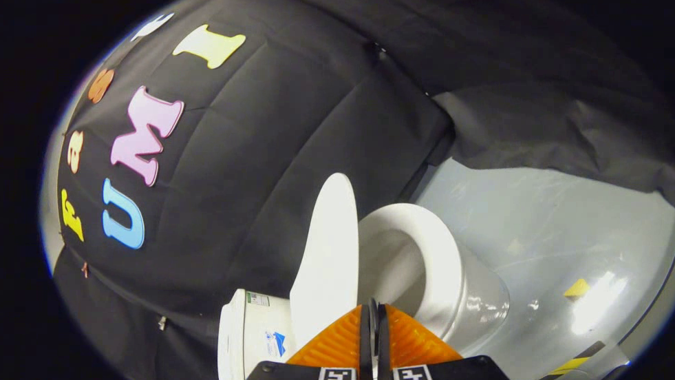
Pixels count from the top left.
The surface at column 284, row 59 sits sixty-four centimetres from the camera.
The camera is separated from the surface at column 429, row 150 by ninety-five centimetres.
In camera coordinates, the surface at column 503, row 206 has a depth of seventy-five centimetres.
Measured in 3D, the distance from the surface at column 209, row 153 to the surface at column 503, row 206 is one hundred nineteen centimetres.
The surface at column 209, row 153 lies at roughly sixty-nine centimetres from the camera.
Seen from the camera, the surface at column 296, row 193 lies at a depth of eighty-six centimetres.
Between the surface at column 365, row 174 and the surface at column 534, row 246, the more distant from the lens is the surface at column 365, row 174.
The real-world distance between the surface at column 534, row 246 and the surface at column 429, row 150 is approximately sixty-seven centimetres.
